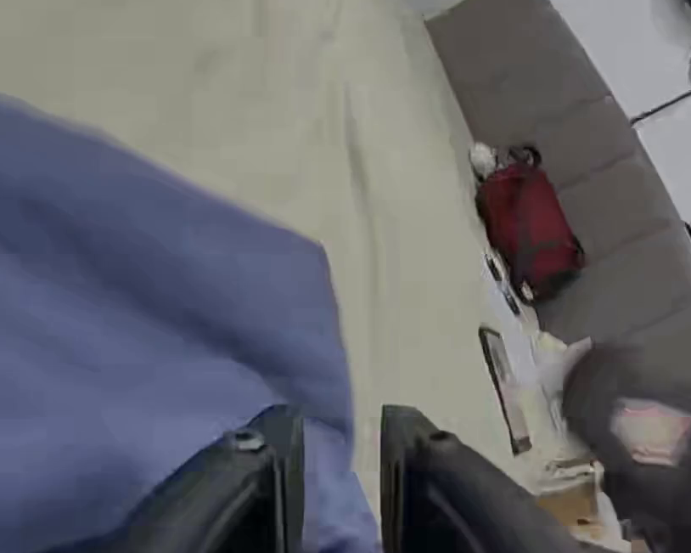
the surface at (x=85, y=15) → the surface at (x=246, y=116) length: 12.8 centimeters
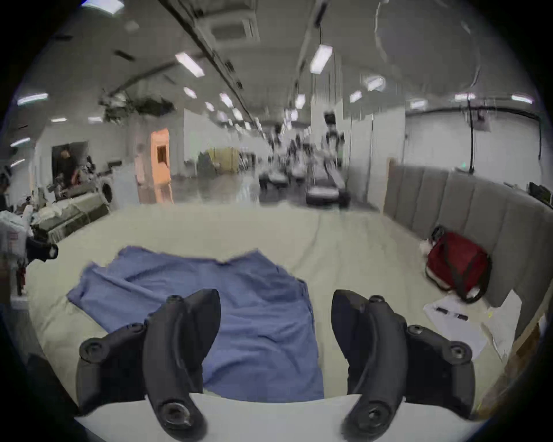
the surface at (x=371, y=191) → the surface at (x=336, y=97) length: 423.4 centimeters
